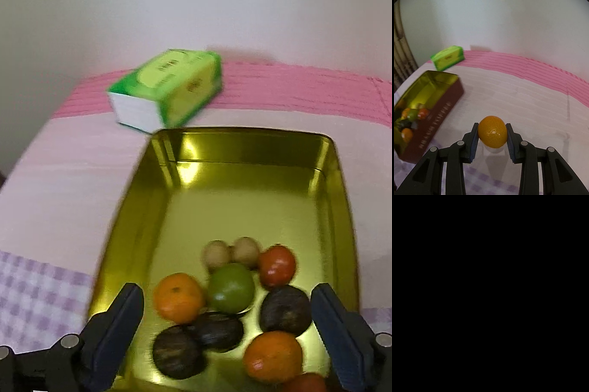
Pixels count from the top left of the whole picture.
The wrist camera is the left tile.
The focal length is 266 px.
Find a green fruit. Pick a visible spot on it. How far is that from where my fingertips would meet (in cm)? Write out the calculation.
Where the fingertips would meet: at (226, 285), depth ≈ 13.1 cm
Green fruit: at (231, 287), depth ≈ 17.7 cm
Forward = object depth - fingertip depth = 17.7 - 13.1 = 4.6 cm
Right of the fingertips ≈ 0.3 cm
Down from the fingertips ≈ 1.4 cm
Distance = sqrt(forward^2 + right^2 + down^2) = sqrt(4.6^2 + 0.3^2 + 1.4^2) = 4.8 cm
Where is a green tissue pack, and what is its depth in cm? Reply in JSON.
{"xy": [166, 92], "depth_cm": 27.0}
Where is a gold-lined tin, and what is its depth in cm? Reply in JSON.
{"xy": [336, 200], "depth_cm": 21.5}
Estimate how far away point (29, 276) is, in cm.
21.9
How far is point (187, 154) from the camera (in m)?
0.271
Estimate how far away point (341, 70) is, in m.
0.390
